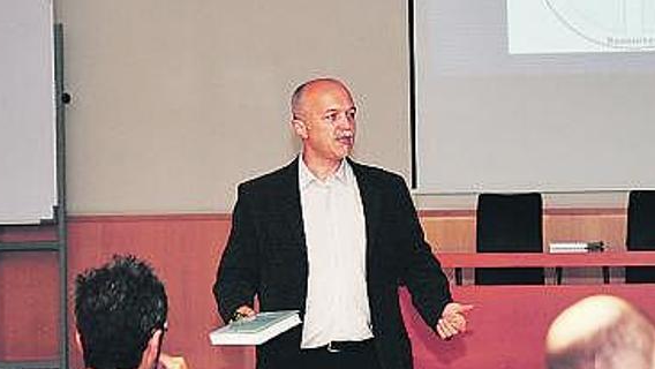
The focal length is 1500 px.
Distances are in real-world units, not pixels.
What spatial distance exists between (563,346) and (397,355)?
8.69 feet

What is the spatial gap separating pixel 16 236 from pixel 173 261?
83 cm

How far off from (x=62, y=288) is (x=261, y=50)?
63.3 inches

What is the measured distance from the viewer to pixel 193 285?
25.9ft

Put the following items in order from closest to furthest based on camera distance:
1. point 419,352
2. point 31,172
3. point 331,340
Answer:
point 331,340
point 419,352
point 31,172

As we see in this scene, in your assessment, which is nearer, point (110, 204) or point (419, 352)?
point (419, 352)

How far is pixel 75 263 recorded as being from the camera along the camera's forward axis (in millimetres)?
7951

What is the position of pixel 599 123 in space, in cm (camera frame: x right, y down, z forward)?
(137, -30, 750)

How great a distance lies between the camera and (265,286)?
4732 mm

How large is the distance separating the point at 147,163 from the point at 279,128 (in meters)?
0.74

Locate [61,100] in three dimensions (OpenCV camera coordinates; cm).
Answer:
(-135, -42, 760)

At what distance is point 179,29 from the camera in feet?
26.0

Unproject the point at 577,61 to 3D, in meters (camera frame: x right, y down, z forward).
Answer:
(1.24, -0.61, 7.42)

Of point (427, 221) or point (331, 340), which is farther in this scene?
point (427, 221)

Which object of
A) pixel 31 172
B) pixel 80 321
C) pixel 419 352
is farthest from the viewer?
pixel 31 172

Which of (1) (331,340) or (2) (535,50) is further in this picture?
(2) (535,50)

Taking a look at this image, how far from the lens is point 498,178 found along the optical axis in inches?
295

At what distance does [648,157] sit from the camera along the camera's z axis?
24.6 ft

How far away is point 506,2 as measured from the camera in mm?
7392

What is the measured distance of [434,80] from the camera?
7486mm

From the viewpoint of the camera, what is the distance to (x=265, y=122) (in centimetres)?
789

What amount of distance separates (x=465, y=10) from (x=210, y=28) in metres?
1.38

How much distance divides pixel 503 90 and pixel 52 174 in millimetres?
2314
